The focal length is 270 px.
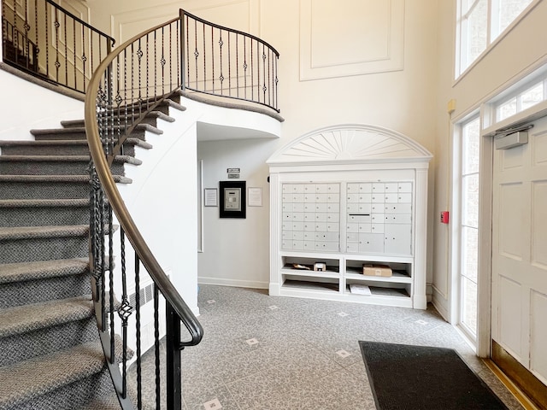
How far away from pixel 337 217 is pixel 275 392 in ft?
7.29

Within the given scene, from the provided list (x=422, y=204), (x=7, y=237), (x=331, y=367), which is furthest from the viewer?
(x=422, y=204)

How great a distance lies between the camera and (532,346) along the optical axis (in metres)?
1.81

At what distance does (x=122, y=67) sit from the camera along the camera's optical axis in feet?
15.7

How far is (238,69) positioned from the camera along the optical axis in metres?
4.32

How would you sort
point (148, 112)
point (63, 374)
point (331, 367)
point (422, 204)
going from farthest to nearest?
point (422, 204) > point (148, 112) > point (331, 367) > point (63, 374)

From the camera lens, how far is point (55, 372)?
112cm

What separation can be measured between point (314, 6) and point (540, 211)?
12.8 feet

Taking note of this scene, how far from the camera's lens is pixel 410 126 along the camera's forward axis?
12.2 ft

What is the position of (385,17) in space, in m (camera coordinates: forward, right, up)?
(3.73, 1.58, 2.63)

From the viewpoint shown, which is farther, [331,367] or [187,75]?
[187,75]

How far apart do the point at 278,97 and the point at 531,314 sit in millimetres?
3797

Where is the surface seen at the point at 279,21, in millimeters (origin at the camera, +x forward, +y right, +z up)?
(4113, 99, 2835)

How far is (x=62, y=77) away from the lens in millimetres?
4902

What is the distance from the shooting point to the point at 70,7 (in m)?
4.91

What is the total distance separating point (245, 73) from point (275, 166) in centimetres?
164

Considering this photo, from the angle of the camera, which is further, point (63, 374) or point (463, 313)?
point (463, 313)

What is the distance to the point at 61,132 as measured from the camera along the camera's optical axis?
2637 millimetres

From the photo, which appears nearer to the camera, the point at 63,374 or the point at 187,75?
the point at 63,374

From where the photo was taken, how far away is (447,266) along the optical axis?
120 inches

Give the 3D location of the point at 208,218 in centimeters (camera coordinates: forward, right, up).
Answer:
(445, -109, -22)

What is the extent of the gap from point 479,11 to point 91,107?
3491 mm

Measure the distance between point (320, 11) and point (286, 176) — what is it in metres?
2.53
